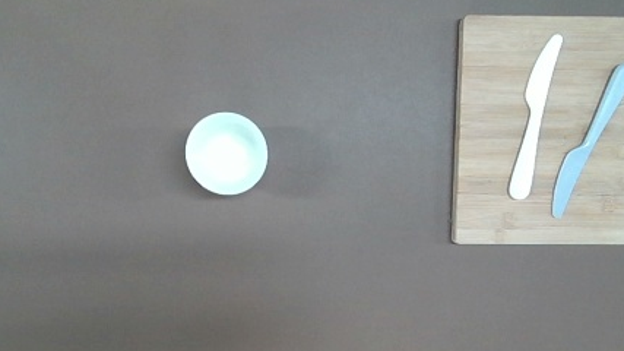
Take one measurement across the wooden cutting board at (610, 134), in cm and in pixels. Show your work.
Actual size ~ 23.5 cm
Edges: (610, 18), (610, 242)
Apparent size = 242 - 18 = 224 px
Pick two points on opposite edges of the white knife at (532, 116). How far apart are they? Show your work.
Actual size ~ 16.8 cm
Edges: (515, 199), (549, 39)
Apparent size = sqrt((549 - 515)**2 + (199 - 39)**2) = 164 px
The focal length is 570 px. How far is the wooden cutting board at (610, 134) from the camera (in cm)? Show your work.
Distance from the camera = focal length * actual size / apparent size = 570 * 23.5 / 224 = 59.8 cm
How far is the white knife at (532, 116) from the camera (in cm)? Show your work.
Distance from the camera = focal length * actual size / apparent size = 570 * 16.8 / 164 = 58.4 cm
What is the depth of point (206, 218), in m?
0.61
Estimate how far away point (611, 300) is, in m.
0.63
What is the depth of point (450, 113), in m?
0.60
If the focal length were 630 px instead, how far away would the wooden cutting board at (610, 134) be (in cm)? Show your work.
Distance from the camera = focal length * actual size / apparent size = 630 * 23.5 / 224 = 66.1 cm
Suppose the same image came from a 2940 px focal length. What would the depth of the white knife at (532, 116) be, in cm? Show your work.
Distance from the camera = focal length * actual size / apparent size = 2940 * 16.8 / 164 = 301.2 cm
